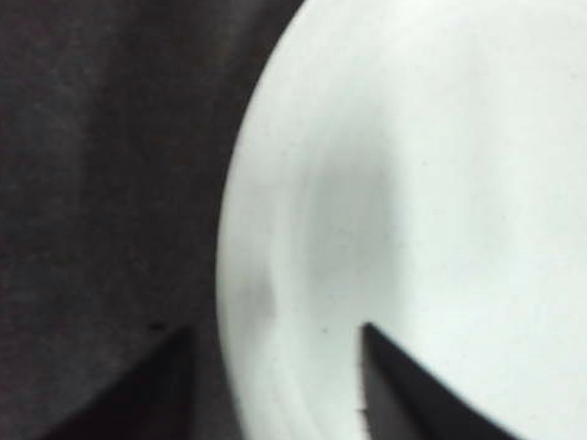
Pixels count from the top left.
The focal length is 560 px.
Taking depth into account, the spot at [264, 423] and the white plate at [469, 206] are 8.1 centimeters apart.
The estimated distance from the spot at [420, 423] to the spot at [223, 338] is 6.3 centimeters.
A straight line from the spot at [583, 162] to the spot at [466, 3] would be 6.1 centimeters long.
The nearer to the camera, of the spot at [223, 338] and the white plate at [469, 206], is the spot at [223, 338].
The spot at [466, 3] has a depth from the camera of 15.6 centimeters.
